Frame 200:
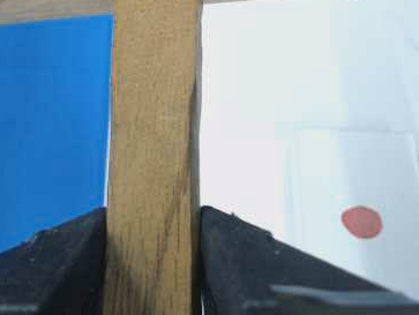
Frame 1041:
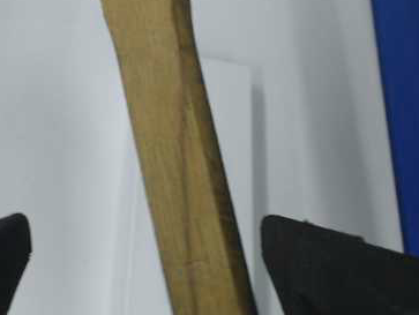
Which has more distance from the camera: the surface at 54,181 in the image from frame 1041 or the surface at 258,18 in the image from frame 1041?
surface at 258,18 in the image from frame 1041

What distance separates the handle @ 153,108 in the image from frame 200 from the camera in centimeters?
14.0

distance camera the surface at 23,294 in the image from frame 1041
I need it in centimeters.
31.8

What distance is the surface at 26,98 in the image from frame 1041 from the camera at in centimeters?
36.6

